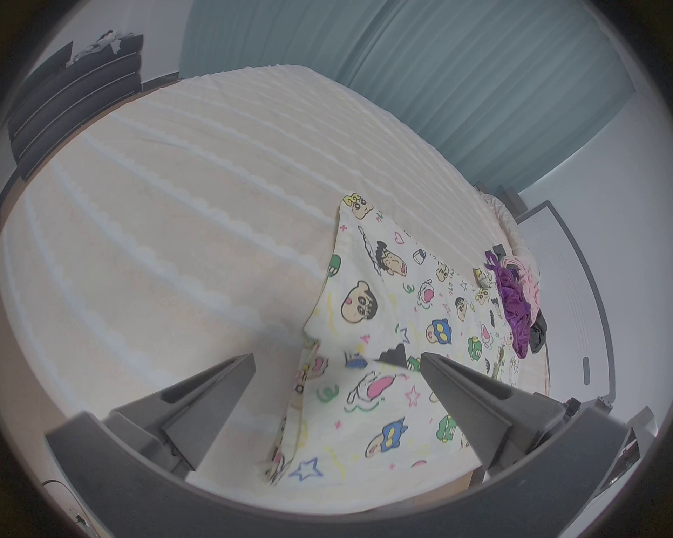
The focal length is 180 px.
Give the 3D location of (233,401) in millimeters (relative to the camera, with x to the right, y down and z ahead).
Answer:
(-48, 63, 67)

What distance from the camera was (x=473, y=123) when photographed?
34.95 inches

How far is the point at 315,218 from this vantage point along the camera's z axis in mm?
231

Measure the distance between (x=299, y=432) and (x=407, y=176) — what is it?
0.568 metres

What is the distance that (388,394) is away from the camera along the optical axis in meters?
0.159

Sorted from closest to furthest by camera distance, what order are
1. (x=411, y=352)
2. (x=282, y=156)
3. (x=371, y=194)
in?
1. (x=411, y=352)
2. (x=282, y=156)
3. (x=371, y=194)

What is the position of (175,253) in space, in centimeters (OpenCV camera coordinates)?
(-15.0, -1.5, 13.6)

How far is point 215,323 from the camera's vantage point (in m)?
0.132

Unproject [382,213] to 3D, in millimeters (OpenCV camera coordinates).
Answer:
(81, -96, 303)

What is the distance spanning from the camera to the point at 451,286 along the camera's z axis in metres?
0.321

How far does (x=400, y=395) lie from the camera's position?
0.539 feet

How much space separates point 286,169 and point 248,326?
0.745 ft

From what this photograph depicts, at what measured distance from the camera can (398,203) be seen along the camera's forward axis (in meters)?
0.350

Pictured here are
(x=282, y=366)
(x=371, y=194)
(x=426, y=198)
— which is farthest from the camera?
(x=426, y=198)

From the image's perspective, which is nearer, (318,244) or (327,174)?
(318,244)

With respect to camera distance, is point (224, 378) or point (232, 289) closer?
point (224, 378)

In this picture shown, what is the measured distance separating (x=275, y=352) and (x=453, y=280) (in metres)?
0.353

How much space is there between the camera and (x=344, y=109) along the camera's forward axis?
0.507m

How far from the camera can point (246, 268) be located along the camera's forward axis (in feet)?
0.540

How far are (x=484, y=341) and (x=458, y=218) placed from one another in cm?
39.0

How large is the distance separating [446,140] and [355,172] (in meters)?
1.345

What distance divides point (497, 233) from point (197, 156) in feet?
4.026

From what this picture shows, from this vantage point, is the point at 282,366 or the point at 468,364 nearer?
the point at 282,366
